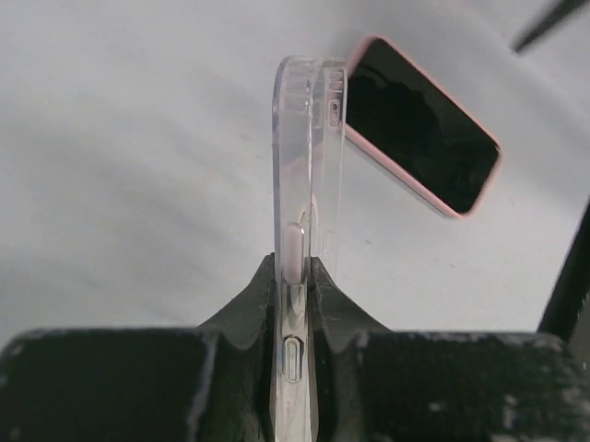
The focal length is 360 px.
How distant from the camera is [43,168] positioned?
0.204 m

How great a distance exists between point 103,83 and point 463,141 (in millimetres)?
259

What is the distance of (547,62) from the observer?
0.325 metres

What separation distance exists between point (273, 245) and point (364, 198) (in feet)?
0.255

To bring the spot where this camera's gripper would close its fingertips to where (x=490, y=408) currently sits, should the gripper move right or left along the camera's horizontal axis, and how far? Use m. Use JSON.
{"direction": "right", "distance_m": 0.018}

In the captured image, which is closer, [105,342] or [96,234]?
[105,342]

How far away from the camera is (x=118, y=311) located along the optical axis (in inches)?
8.58

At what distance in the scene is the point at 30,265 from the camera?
8.00 inches

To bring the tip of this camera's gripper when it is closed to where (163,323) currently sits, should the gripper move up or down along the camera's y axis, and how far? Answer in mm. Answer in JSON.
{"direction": "down", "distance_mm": 45}

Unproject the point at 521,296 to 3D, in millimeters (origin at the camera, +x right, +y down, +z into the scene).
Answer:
(202, 66, 323)

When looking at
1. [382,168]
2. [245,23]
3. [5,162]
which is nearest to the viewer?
[5,162]

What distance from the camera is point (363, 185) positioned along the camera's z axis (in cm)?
26.9

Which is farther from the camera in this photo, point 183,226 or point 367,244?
point 367,244

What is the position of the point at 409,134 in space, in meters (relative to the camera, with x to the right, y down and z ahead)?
(0.084, -0.067, 0.270)

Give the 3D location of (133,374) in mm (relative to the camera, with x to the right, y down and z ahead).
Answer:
(-15, 13, 32)

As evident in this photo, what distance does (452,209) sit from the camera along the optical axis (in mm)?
286

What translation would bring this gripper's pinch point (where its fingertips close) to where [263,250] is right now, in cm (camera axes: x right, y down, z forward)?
(-2.2, 0.1, 9.7)

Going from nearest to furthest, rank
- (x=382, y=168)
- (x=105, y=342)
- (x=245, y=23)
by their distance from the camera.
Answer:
(x=105, y=342), (x=245, y=23), (x=382, y=168)

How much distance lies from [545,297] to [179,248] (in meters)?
0.328

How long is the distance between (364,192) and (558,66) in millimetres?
234

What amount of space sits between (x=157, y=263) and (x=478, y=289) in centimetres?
25.9

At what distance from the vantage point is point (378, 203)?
0.896 feet

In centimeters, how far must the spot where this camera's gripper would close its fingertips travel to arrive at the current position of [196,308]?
11.1

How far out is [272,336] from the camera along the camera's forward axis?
0.302 feet

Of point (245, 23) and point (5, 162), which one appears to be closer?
point (5, 162)

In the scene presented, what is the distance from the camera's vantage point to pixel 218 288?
9.32 inches

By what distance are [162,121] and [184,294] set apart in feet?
0.362
